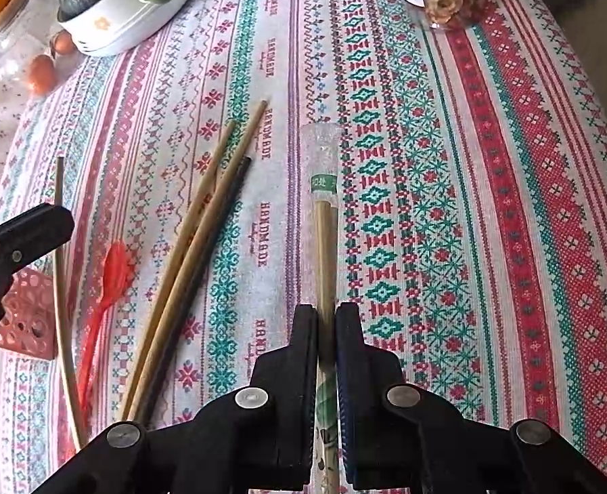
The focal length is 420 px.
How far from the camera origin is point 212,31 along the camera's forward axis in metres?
0.331

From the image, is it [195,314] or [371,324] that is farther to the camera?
[195,314]

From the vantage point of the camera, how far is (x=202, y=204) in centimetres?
26.4

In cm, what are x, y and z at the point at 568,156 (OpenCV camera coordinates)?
(13.4, -4.3, 17.7)

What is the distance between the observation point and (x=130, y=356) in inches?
9.82

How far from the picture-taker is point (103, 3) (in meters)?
0.306

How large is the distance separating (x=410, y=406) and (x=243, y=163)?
210 mm

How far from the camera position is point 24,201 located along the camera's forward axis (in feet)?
1.198

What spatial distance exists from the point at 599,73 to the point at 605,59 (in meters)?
0.033

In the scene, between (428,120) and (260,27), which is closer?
(428,120)

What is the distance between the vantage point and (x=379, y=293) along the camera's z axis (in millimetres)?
200

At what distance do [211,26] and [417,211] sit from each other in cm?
26.4

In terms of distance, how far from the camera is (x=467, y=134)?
8.15 inches

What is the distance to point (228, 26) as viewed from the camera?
0.324 metres

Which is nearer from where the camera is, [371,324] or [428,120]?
[371,324]

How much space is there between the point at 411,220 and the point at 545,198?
6.9 centimetres

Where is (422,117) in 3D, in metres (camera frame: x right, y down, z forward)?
(0.068, -0.073, 0.223)

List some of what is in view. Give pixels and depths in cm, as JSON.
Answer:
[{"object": "red plastic spoon", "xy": [109, 274], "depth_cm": 27.2}]
